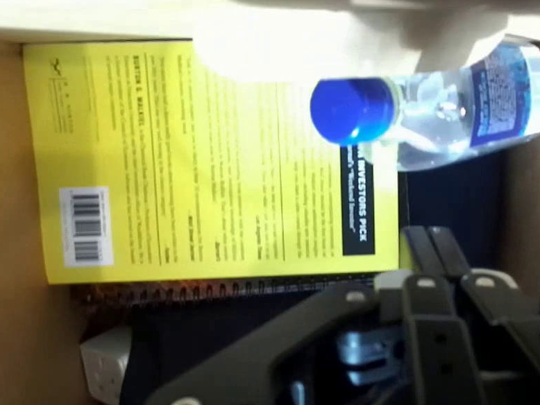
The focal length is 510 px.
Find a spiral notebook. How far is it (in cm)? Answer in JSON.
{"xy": [212, 289], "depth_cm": 33.4}
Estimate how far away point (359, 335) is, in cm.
11.9
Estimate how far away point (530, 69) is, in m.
0.280
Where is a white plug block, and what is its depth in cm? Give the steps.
Pixel: (105, 365)
Edges: (96, 400), (107, 330)
Size in pixels = √((107 − 96)² + (400 − 330)²) = 71 px
Real size ≈ 5.0 cm
Depth = focal length × real size ÷ size in pixels = 510 × 5.0 ÷ 71 = 35.9 cm
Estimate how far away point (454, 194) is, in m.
0.355
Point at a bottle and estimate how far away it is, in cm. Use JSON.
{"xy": [441, 121], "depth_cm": 21.9}
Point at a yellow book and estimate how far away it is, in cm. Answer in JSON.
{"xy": [171, 173], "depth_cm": 29.6}
